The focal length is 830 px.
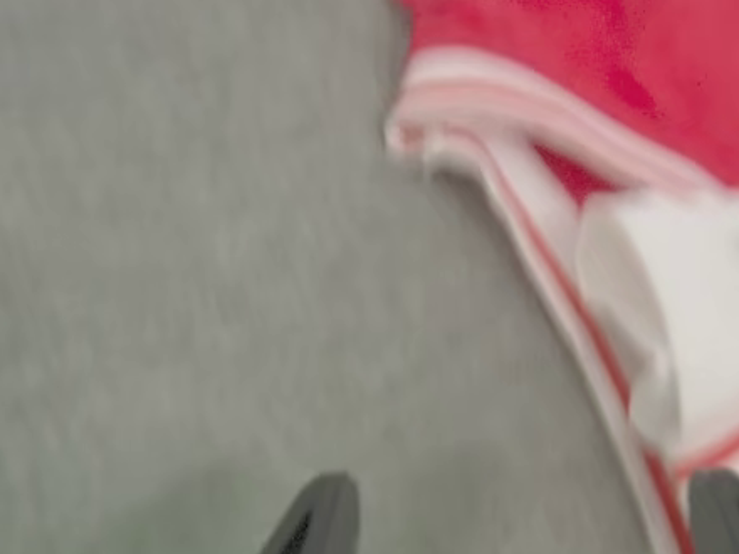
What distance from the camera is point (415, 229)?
22.2 cm

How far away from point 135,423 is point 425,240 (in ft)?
0.273

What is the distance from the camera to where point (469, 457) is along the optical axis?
18.4 centimetres

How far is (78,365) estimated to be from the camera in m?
0.192

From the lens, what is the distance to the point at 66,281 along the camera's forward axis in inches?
8.04

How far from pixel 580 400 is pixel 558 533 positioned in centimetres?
3.5

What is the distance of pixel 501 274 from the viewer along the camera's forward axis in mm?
215

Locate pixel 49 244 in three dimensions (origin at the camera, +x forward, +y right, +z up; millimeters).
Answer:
(210, -72, 7)

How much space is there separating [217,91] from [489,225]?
0.261 feet

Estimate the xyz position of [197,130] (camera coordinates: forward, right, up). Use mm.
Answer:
(230, -43, 37)

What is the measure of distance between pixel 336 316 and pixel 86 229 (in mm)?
61

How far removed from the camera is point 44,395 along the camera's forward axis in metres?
0.187

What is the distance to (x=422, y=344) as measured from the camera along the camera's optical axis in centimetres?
20.2

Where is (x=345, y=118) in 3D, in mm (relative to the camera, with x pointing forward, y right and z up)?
(237, -6, 42)

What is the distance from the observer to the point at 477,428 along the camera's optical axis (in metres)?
0.189

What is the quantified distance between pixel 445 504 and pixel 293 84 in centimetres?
12.4

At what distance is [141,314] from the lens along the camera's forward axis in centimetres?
20.0
